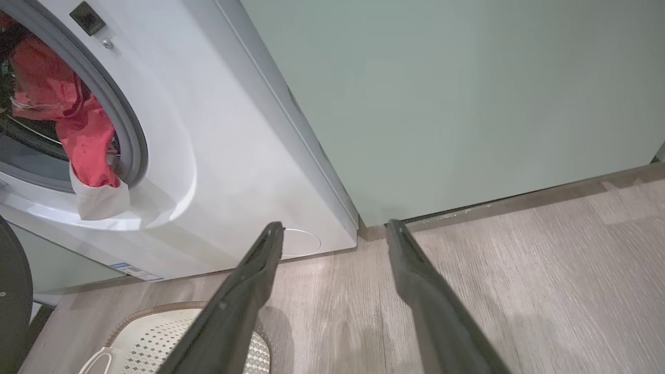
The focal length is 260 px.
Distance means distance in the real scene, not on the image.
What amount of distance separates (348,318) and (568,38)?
463 mm

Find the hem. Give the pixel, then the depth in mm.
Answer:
(98, 199), 352 mm

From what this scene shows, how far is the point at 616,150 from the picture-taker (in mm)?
309

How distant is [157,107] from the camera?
27.3cm

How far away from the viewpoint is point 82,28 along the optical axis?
0.210m

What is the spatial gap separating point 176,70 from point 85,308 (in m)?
1.038

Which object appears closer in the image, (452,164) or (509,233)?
(452,164)

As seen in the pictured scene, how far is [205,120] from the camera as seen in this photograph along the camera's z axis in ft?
0.878

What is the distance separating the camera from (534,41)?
21.2 centimetres

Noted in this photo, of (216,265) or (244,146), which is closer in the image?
(244,146)

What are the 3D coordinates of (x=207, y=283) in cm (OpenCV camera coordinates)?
(-31.2, 24.4, 62.9)

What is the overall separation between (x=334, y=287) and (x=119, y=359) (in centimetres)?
41.6

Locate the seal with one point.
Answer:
(136, 155)

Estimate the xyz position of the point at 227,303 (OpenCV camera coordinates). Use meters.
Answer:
(-0.028, 0.031, 0.066)

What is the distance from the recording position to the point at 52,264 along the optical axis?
629 millimetres

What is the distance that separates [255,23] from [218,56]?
45 mm

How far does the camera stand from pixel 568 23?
0.656ft

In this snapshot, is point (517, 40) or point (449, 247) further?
point (449, 247)

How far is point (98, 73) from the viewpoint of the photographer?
24.9 cm
